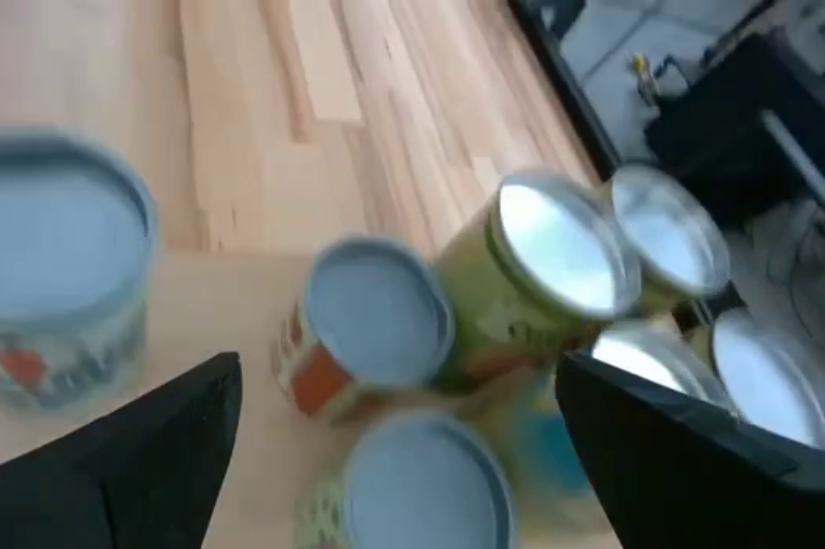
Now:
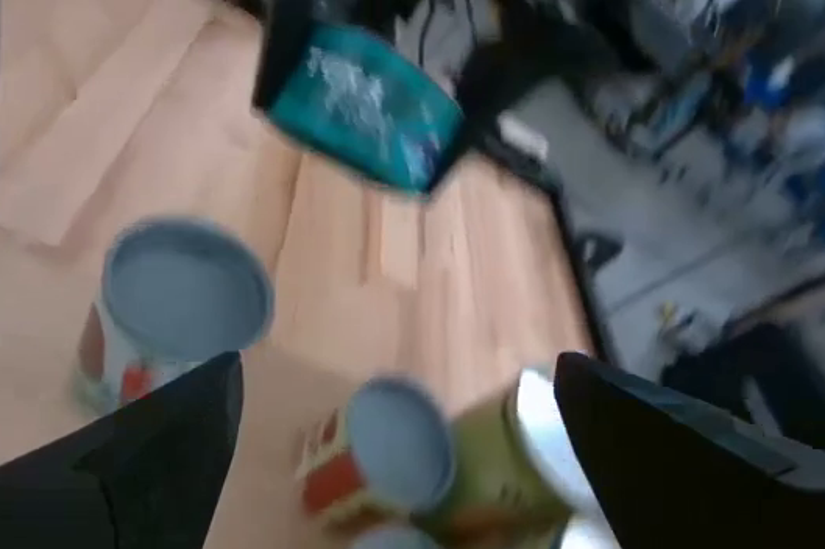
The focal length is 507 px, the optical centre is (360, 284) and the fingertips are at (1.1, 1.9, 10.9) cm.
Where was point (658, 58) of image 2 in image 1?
out of view
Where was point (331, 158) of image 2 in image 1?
out of view
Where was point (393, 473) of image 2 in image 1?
[383, 352]
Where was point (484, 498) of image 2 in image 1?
[492, 341]
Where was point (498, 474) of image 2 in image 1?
[501, 315]
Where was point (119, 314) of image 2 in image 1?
out of view
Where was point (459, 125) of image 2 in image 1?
out of view
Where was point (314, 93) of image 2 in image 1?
out of view
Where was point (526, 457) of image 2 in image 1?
[528, 287]
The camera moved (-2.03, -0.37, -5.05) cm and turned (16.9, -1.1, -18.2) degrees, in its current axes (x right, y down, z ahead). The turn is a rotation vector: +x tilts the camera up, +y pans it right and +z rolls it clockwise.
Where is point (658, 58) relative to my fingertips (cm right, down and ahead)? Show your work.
Match in image 1: out of view, so can't triangulate
Depth ≈ 17.3 cm
Right of the camera ≈ 10.3 cm
Down from the camera ≈ -7.8 cm
Offset = (right, down, depth) - fingertips = (10.3, -7.8, 17.3) - (1.1, 1.9, 10.9) = (9.2, -9.7, 6.4) cm
Between the fingers? no
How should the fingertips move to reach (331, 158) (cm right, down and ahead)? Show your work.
Match in image 1: out of view, so can't triangulate
Depth ≈ 15.7 cm
Right of the camera = (x - centre x) * depth / focal length = (331 - 360) * 15.7 / 507 = -0.9 cm
Down from the camera = (y - centre y) * depth / focal length = (158 - 284) * 15.7 / 507 = -3.9 cm
Offset = (right, down, depth) - fingertips = (-0.9, -3.9, 15.7) - (1.1, 1.9, 10.9) = (-2.0, -5.8, 4.8) cm
Between the fingers? no
